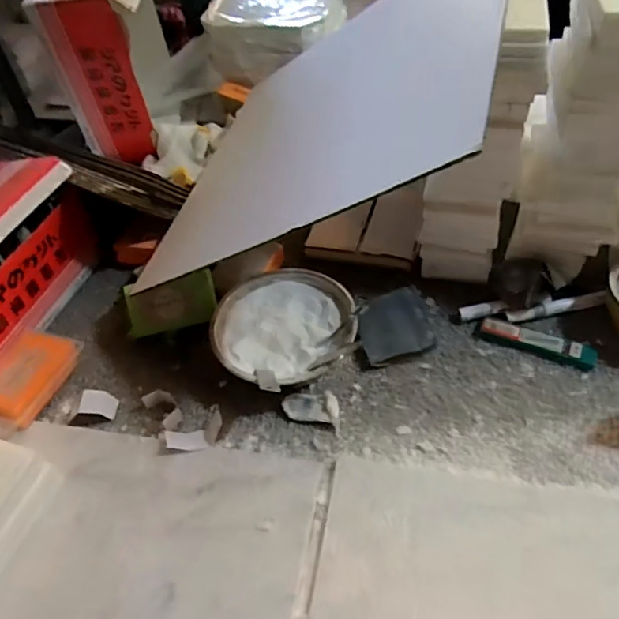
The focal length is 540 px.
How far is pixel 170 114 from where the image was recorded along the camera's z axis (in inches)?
33.88

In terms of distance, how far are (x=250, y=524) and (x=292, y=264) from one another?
0.32 m

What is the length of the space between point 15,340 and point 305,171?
407 mm

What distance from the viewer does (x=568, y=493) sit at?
0.45 metres

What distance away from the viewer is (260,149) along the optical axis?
28.63 inches

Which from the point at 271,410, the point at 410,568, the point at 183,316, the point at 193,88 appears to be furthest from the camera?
the point at 193,88

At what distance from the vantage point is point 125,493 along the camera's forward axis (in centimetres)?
47.7

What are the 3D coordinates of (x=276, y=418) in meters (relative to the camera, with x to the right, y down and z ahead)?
(-0.032, 0.106, 0.527)

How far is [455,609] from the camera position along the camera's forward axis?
399 millimetres

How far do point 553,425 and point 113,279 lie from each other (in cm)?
52.8

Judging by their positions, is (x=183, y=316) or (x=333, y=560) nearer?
(x=333, y=560)

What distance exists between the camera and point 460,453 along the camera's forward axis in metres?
0.49

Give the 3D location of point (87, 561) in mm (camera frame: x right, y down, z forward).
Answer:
(-182, 206, 440)

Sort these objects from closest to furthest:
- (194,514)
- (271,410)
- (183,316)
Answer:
(194,514)
(271,410)
(183,316)

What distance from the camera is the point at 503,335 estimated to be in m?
0.57

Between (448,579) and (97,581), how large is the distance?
276 millimetres

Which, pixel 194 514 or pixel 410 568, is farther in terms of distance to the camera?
pixel 194 514

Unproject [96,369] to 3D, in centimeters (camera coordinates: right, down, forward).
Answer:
(-23.0, 6.5, 58.2)

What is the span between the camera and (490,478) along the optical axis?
47.0 centimetres

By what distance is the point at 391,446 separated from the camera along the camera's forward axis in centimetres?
50.1

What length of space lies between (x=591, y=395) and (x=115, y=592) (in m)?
0.46

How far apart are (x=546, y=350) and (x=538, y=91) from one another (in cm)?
25.1
